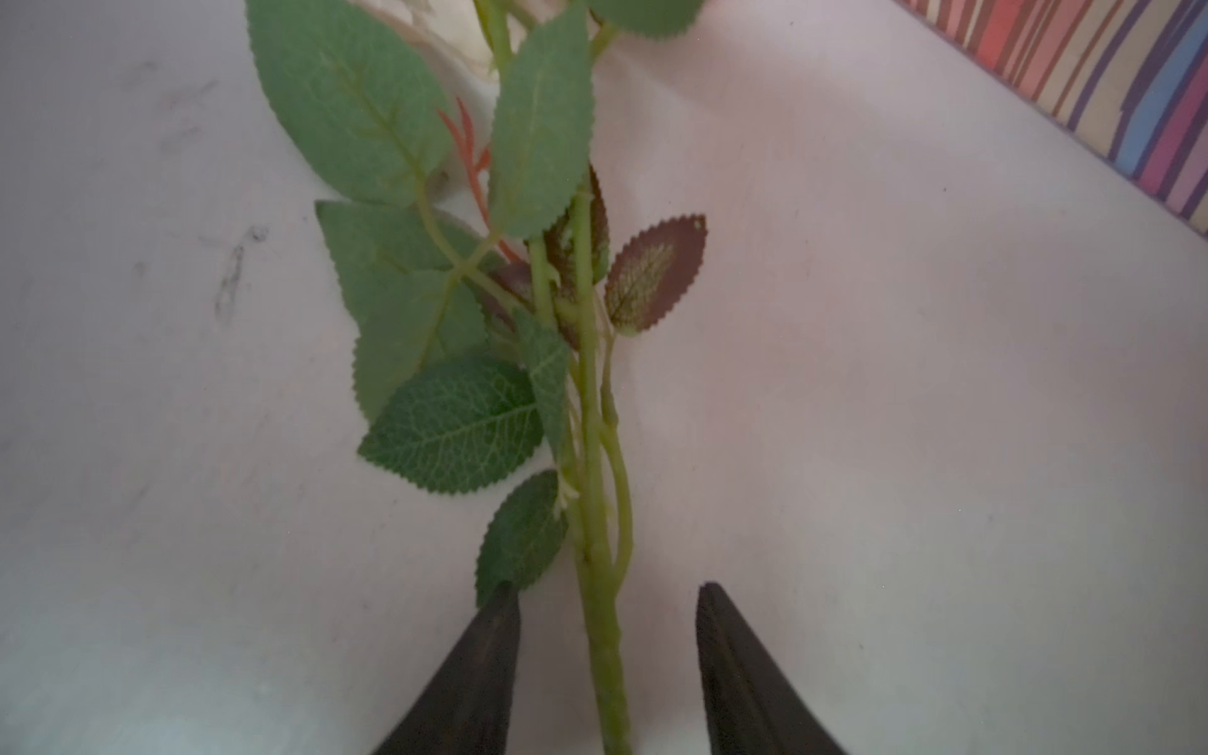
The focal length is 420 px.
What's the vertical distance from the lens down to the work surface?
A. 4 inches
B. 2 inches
A
